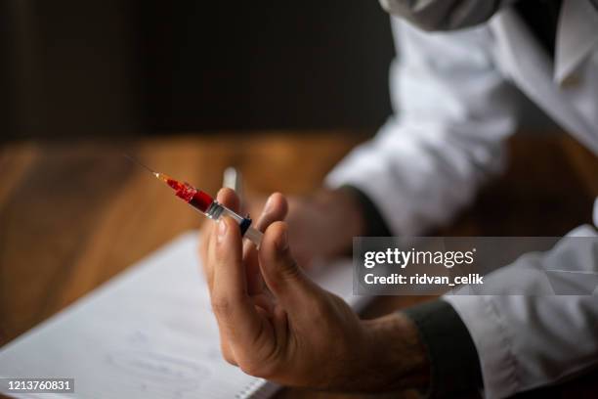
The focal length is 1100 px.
The surface at <397, 272> vs the syringe needle located at <142, 165>: is the first one farther from the camera?
Yes
Which lies at the greater depth: the surface at <407, 174> or the surface at <291, 295>?
Comparing the surface at <407, 174> with the surface at <291, 295>, the object at greater depth is the surface at <407, 174>.
Ranking the surface at <468, 165> and the dark shirt cuff located at <447, 349> by distance from the camera, which comes out farther?
Of the pair the surface at <468, 165> and the dark shirt cuff located at <447, 349>, the one farther out is the surface at <468, 165>.
